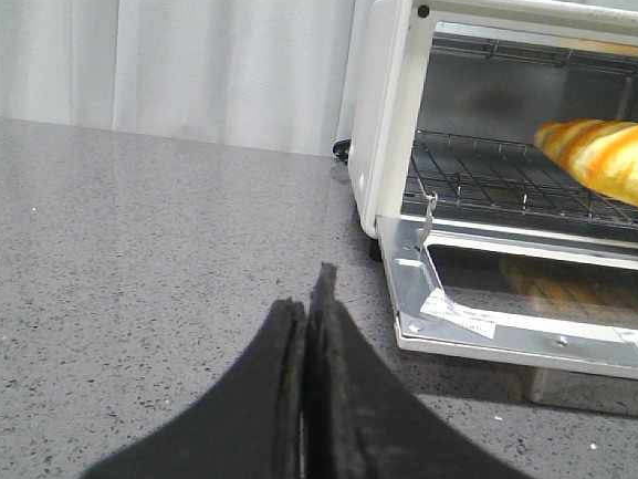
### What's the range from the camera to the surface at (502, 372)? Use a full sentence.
The range from the camera to the surface at (502, 372) is 30.8 centimetres.

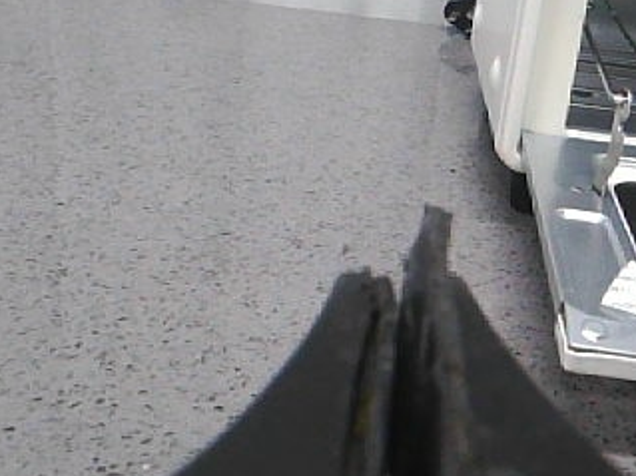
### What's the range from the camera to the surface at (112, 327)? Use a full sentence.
The range from the camera to the surface at (112, 327) is 32.0 centimetres.

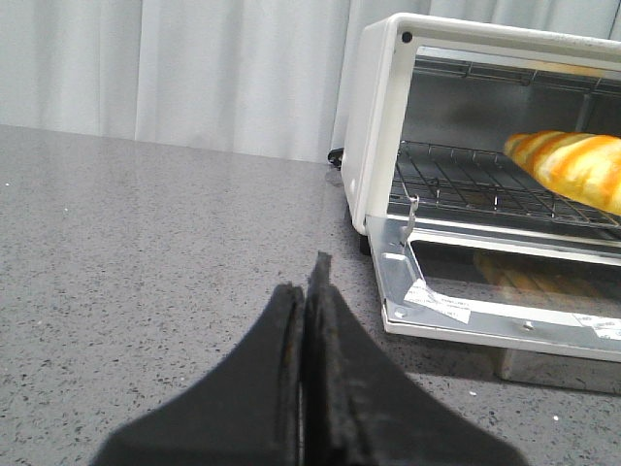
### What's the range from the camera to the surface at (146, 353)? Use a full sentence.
The range from the camera to the surface at (146, 353) is 26.4 centimetres.

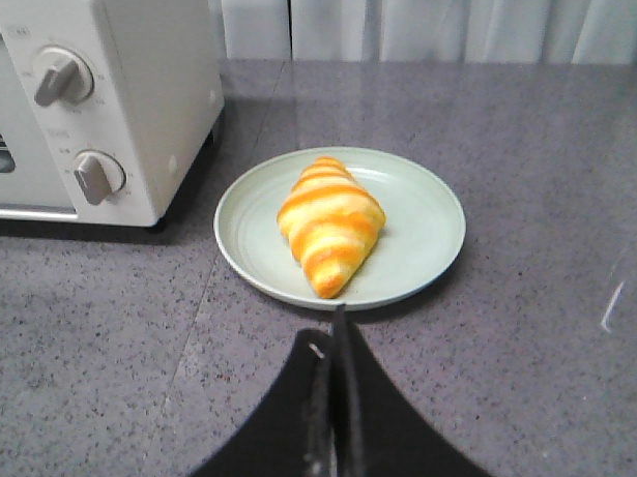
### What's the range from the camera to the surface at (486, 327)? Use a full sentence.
The range from the camera to the surface at (486, 327) is 35.2 centimetres.

